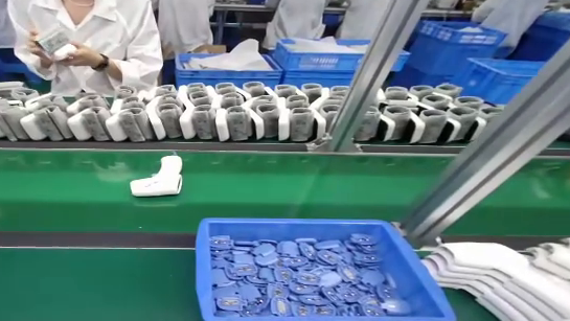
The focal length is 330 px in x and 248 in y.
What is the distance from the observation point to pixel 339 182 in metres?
0.90

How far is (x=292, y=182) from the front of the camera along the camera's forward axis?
3.061 feet

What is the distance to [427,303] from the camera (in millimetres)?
358

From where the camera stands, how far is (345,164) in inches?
34.04

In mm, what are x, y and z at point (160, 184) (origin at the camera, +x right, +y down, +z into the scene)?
(-204, 46, 524)

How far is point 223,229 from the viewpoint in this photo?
41.0 centimetres

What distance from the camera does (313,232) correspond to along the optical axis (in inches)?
18.34

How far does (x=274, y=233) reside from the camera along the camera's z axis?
448 millimetres

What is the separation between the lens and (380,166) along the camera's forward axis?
93.4cm

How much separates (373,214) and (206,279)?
0.76m

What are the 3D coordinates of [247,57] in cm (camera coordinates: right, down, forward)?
(-22.4, -70.7, 201.5)

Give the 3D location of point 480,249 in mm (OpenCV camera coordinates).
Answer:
(232, 148, 451)

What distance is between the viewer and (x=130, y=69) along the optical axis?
43.06 inches
